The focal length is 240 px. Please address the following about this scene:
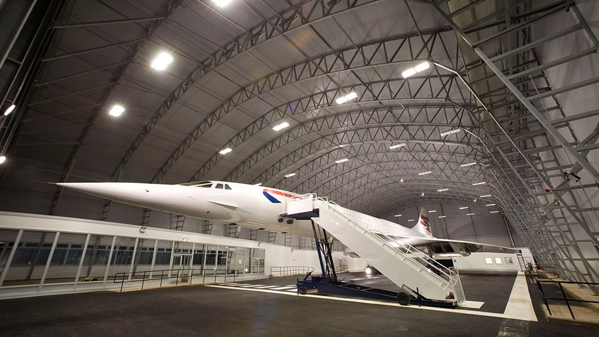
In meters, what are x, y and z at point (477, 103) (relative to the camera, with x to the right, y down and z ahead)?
(5.91, -2.15, 7.90)

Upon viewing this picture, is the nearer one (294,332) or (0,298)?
(294,332)

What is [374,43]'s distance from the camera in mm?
12008

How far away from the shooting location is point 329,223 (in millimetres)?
8969

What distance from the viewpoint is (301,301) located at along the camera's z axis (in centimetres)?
866

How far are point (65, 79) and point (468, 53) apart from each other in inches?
735

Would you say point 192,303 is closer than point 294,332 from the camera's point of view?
No

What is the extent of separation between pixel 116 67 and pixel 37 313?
40.3ft

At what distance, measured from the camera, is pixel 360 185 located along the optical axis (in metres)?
34.8

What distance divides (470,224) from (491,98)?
4466 centimetres

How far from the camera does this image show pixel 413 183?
114 ft

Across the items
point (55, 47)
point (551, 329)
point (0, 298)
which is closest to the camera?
point (551, 329)

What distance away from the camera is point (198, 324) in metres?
5.59

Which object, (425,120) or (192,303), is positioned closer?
(192,303)

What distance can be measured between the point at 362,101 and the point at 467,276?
61.0 ft

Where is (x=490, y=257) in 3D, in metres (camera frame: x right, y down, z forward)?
(24.38, 11.37, 30.38)

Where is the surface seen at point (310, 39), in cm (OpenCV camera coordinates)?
(56, -663, 1221)

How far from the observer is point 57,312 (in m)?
6.93

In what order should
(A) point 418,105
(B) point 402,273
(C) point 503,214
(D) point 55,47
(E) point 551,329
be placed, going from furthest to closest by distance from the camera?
(C) point 503,214, (A) point 418,105, (D) point 55,47, (B) point 402,273, (E) point 551,329

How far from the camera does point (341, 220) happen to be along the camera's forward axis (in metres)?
8.81

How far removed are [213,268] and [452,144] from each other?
20.9 m

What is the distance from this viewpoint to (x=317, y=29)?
1166cm

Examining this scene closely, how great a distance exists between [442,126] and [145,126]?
880 inches
